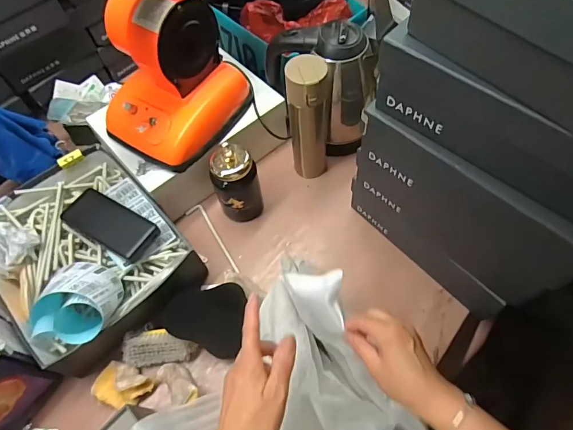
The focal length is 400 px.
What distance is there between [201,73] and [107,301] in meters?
0.382

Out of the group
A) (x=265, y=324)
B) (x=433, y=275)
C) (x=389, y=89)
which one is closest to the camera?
(x=389, y=89)

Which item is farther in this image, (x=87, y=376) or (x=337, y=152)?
(x=337, y=152)

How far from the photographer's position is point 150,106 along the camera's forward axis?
26.00 inches

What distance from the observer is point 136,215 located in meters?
0.678

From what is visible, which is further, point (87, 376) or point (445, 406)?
point (87, 376)

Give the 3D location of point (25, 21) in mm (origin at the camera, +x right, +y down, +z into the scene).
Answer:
(-458, -339, 728)

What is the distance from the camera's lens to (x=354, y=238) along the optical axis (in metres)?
0.700

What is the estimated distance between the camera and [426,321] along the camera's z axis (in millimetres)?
620

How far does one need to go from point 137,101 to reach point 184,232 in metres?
0.237

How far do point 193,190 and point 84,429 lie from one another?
16.64 inches

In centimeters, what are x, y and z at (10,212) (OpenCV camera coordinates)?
(-47.2, -0.3, 70.5)

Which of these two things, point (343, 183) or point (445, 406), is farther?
point (343, 183)

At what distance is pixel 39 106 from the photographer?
0.866 m

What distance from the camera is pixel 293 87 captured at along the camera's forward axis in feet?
1.997

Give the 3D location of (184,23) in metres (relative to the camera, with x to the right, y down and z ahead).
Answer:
(-0.143, -0.271, 0.578)

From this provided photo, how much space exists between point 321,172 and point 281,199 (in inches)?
3.69

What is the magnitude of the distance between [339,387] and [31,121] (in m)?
0.691

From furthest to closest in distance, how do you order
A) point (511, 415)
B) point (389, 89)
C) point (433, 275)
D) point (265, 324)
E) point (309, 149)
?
1. point (511, 415)
2. point (309, 149)
3. point (433, 275)
4. point (265, 324)
5. point (389, 89)

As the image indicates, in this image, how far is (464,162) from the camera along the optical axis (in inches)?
16.73

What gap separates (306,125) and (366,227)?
0.207 metres

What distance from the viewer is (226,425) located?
0.367 meters

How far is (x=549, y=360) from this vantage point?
82.3cm
